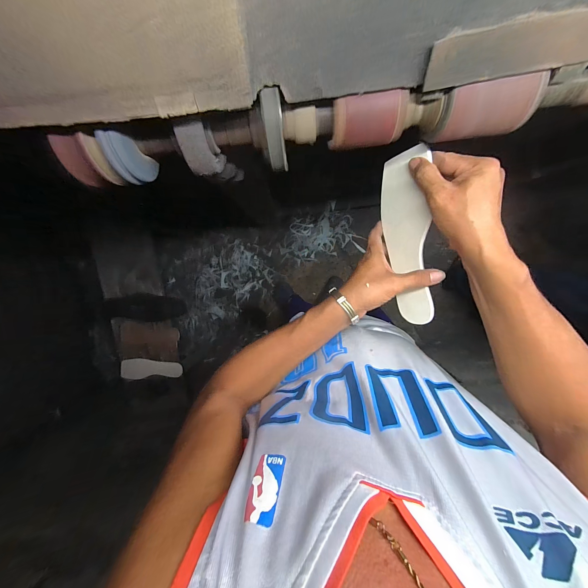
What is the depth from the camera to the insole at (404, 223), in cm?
38.7
